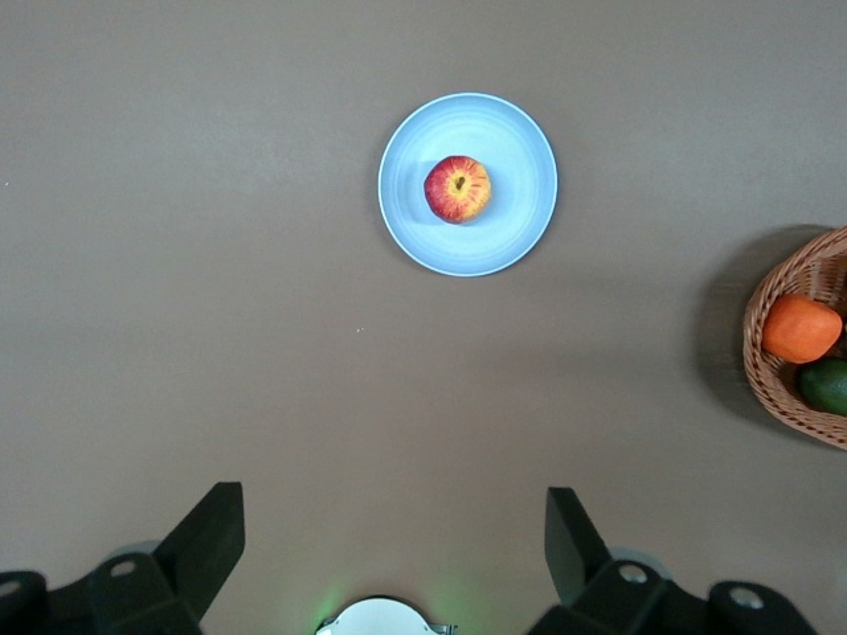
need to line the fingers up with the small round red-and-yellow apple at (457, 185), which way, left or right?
My answer: right.

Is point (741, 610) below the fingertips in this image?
Yes.

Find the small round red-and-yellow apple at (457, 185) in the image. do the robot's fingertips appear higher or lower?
The robot's fingertips are lower in the image.

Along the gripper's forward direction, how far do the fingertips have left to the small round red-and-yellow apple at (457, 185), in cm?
Approx. 38.5 centimetres.

